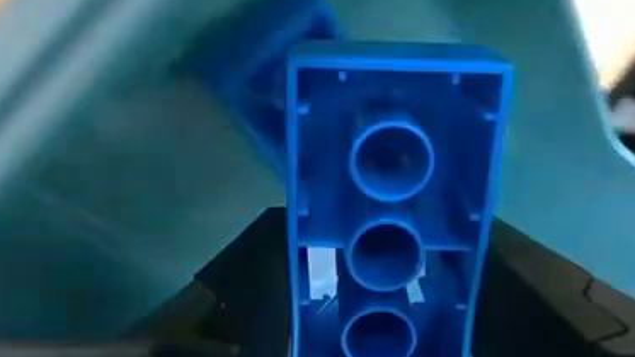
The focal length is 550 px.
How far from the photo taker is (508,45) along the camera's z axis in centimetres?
16.1

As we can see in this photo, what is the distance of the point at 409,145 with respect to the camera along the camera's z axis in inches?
3.09

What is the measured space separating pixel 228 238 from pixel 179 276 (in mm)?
19

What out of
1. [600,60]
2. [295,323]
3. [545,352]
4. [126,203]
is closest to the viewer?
[545,352]

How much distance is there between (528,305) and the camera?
7.2cm

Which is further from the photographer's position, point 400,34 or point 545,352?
point 400,34

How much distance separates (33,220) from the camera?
0.14 metres

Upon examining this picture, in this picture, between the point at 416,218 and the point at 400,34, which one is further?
the point at 400,34

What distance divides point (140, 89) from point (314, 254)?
71 millimetres

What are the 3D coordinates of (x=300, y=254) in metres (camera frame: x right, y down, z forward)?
(-0.003, 0.011, 0.086)

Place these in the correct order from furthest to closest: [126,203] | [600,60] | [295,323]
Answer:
[600,60]
[126,203]
[295,323]

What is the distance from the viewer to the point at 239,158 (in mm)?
160

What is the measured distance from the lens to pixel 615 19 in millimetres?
240

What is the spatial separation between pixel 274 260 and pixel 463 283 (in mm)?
31

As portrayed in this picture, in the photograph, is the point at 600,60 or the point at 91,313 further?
the point at 600,60

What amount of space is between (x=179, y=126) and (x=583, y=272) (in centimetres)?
10.4

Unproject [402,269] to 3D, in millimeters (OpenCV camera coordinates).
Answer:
(13, 13, 83)

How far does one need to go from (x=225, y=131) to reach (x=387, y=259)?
0.268 feet

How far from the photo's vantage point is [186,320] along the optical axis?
6.3 centimetres

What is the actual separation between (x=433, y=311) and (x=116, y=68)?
0.290ft

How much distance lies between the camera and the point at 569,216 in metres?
0.21

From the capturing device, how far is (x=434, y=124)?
7.9cm

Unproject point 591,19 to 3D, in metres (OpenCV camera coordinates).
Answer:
(0.116, -0.067, 0.228)
